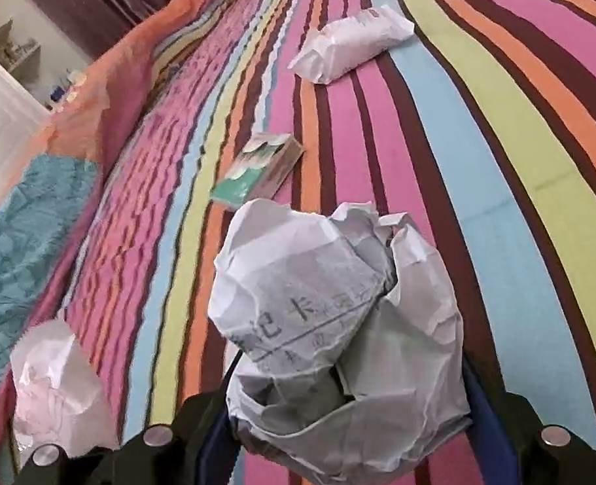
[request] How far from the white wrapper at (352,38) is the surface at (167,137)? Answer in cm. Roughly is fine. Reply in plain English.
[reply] In the real scene, the surface at (167,137) and the white wrapper at (352,38) are separated by 36 cm, point to point.
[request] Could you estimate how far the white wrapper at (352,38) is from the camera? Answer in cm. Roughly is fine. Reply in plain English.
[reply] From where the picture was taken, the white wrapper at (352,38) is about 33 cm away.
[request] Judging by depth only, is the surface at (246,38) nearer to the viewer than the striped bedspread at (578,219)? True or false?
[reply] False.
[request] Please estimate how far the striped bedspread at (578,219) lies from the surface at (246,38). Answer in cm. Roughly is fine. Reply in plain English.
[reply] The striped bedspread at (578,219) and the surface at (246,38) are 69 cm apart.
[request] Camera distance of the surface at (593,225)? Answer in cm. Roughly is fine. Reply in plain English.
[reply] The estimated depth of the surface at (593,225) from the camera is 14 cm.
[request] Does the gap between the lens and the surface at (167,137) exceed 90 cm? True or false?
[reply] False.
